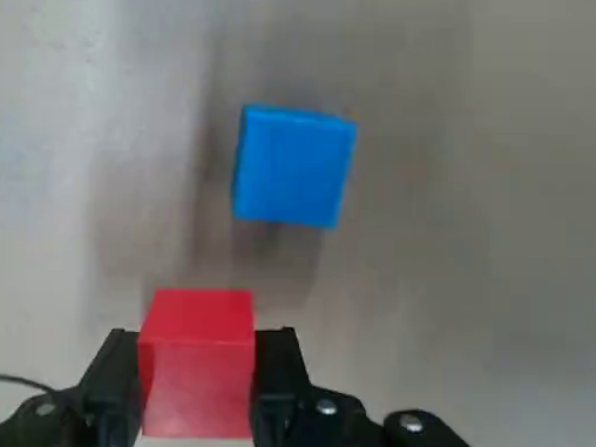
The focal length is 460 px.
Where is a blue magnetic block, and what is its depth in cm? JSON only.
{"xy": [293, 166], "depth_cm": 14.8}
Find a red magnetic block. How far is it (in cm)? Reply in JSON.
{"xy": [196, 360], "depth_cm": 12.3}
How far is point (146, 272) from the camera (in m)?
0.194
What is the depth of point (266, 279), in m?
0.196
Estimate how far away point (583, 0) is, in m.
0.167
